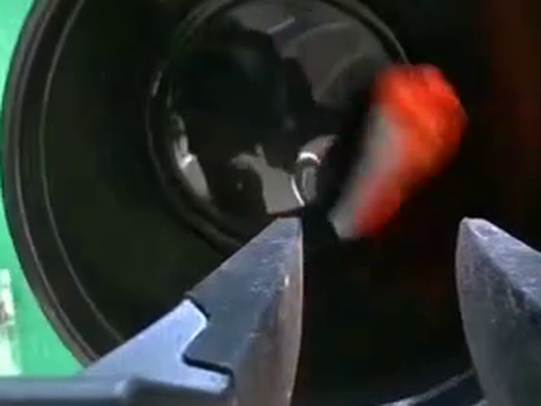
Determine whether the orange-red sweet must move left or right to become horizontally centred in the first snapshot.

Left

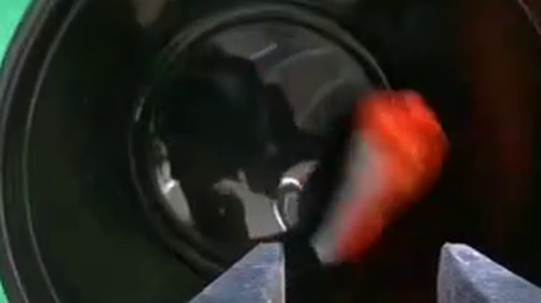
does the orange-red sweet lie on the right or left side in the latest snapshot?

Right

